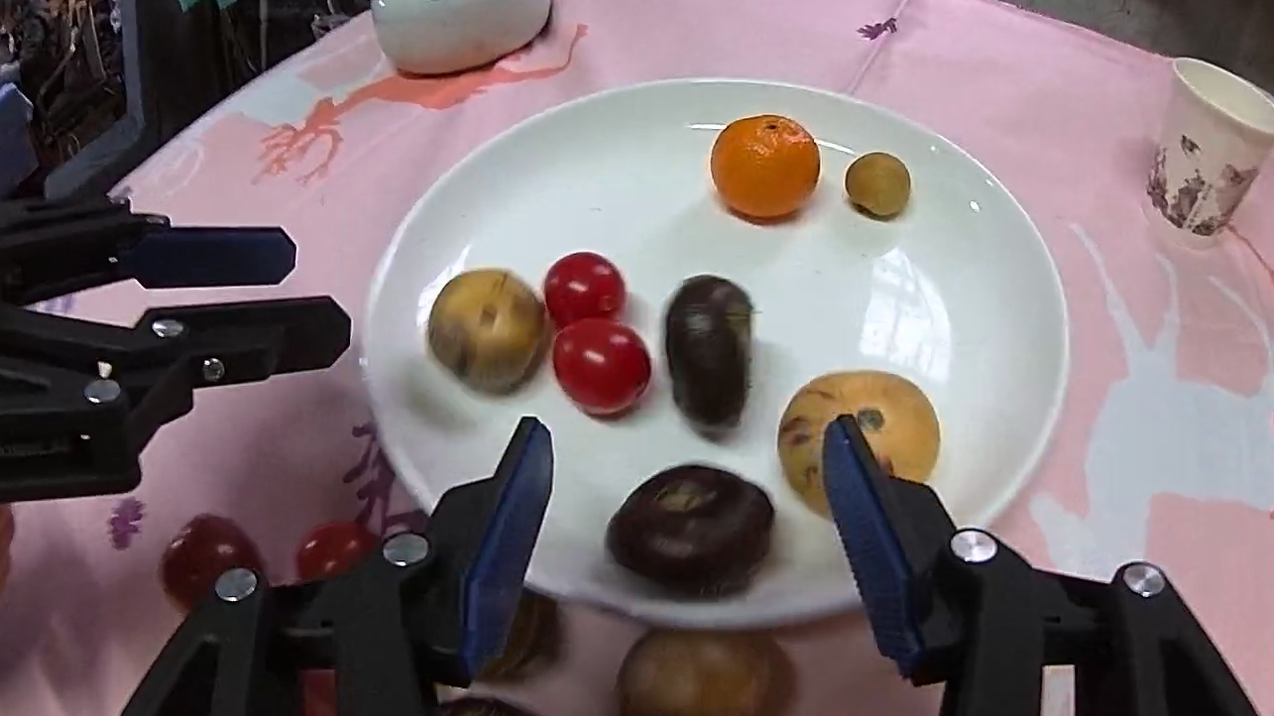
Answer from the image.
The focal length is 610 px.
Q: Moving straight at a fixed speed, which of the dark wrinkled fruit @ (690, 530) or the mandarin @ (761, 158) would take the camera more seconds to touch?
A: the mandarin
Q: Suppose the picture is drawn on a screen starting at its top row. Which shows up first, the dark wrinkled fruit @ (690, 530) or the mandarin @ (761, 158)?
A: the mandarin
